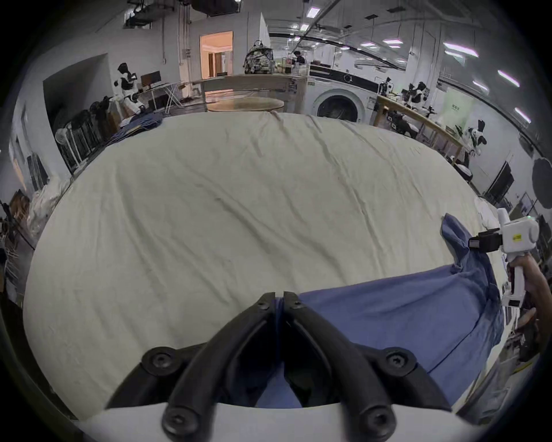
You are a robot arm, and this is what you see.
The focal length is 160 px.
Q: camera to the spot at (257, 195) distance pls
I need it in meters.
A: 0.278
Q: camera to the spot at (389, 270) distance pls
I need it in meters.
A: 0.206
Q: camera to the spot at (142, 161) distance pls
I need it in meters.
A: 0.335
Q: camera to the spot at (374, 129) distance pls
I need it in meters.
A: 0.640
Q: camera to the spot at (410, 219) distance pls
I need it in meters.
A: 0.274
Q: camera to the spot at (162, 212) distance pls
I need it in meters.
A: 0.236
